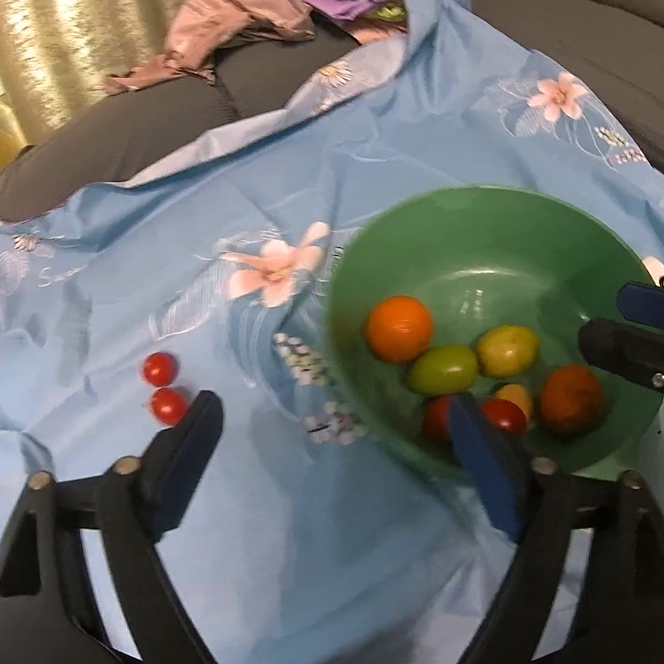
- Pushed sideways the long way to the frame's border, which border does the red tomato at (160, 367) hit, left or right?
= right
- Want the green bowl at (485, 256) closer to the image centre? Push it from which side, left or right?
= right
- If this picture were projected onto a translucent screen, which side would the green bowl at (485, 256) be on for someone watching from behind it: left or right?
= left
